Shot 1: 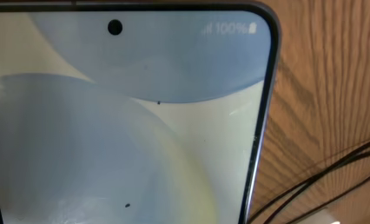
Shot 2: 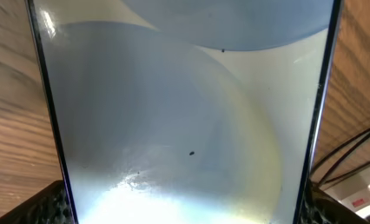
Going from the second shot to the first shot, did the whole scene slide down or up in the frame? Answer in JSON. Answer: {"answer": "down"}
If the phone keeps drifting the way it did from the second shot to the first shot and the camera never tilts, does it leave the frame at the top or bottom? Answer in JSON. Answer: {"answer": "bottom"}
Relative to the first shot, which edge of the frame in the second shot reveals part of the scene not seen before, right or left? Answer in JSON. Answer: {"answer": "left"}
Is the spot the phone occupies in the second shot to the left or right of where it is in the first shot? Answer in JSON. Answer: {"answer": "right"}
